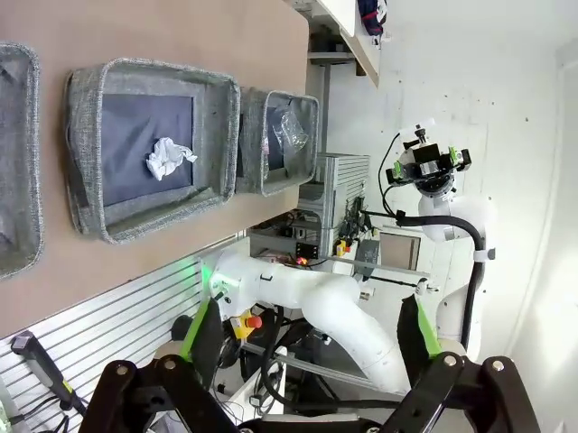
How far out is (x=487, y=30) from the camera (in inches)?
104.18

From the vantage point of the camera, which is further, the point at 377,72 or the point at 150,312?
the point at 377,72

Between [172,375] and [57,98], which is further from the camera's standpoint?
[57,98]

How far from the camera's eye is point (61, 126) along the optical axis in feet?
1.059

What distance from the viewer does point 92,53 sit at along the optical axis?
0.334 metres

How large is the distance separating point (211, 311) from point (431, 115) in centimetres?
355.9

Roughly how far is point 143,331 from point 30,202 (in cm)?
52.2

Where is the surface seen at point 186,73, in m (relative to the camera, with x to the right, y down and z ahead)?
(-0.154, -0.216, 0.425)

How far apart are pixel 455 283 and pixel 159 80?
11.708ft

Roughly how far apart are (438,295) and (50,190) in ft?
12.127

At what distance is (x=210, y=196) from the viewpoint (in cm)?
56.4

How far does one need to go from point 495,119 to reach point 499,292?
6.058 feet

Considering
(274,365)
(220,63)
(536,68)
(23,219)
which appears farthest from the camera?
(536,68)

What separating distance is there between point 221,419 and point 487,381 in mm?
80

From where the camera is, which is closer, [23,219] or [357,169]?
[23,219]

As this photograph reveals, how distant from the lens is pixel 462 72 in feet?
9.480

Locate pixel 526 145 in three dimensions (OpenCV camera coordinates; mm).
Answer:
(2394, -782, 2687)

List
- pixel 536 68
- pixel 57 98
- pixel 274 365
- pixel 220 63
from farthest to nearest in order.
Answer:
1. pixel 536 68
2. pixel 274 365
3. pixel 220 63
4. pixel 57 98

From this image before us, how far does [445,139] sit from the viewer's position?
3.112 metres

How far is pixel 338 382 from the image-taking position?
325.2 cm

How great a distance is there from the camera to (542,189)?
2.642 meters

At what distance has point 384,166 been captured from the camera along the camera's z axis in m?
3.484

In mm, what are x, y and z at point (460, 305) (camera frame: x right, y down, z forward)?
(378, 188, 656)
